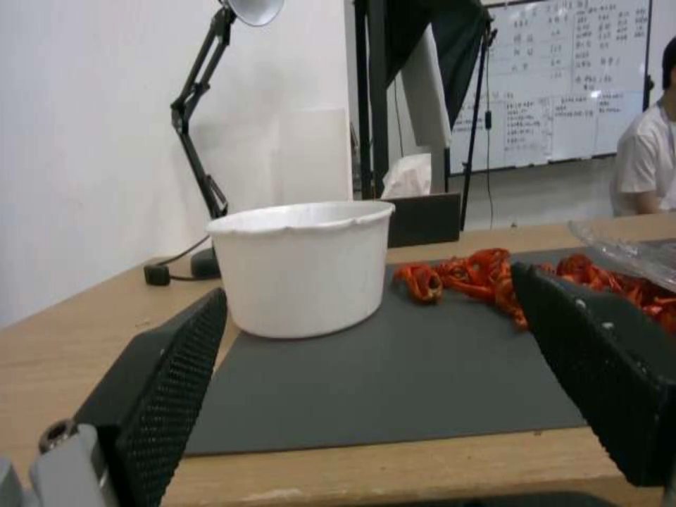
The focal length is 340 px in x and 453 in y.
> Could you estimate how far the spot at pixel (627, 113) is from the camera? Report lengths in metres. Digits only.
2.447
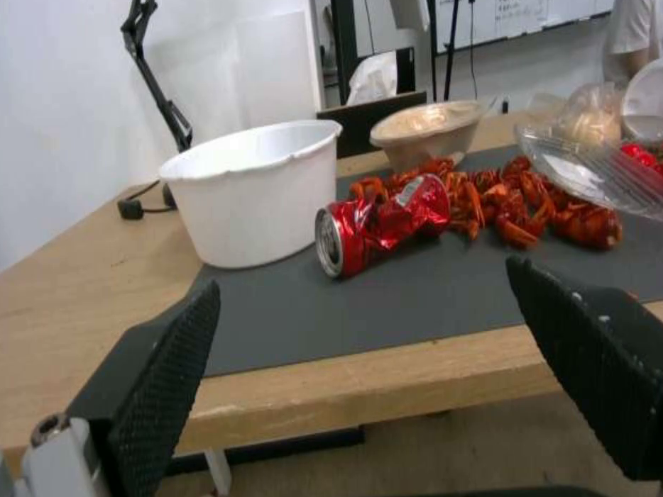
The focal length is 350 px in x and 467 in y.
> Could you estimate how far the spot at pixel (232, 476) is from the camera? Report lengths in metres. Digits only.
1.152
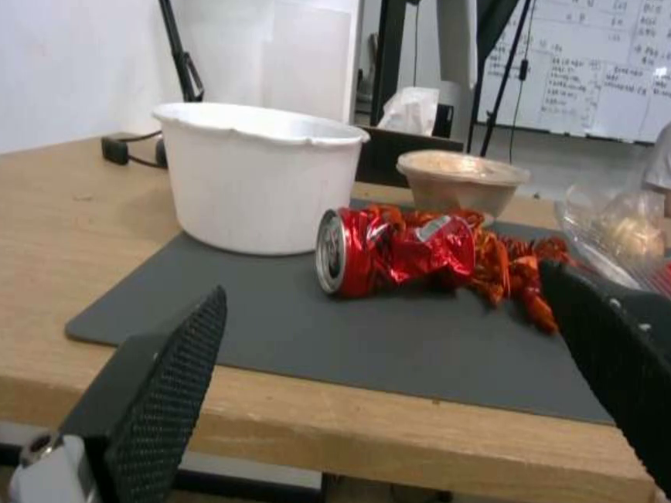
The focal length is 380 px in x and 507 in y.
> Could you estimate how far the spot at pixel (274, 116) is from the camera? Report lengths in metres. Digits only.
0.510
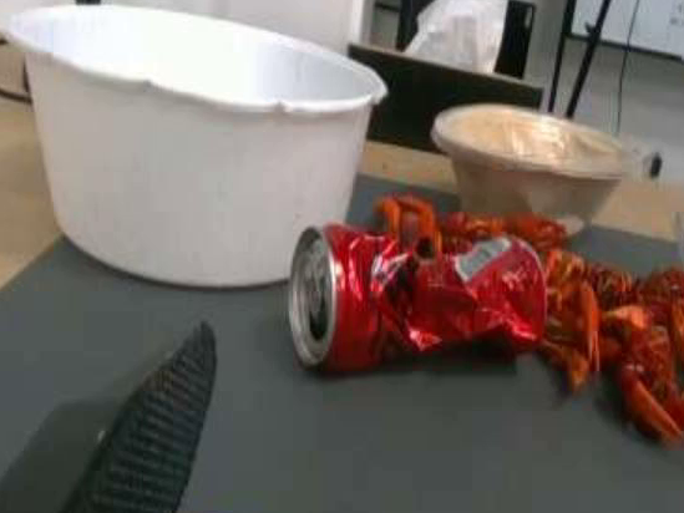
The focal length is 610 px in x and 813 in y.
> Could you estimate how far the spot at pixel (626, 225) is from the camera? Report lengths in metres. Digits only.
0.597
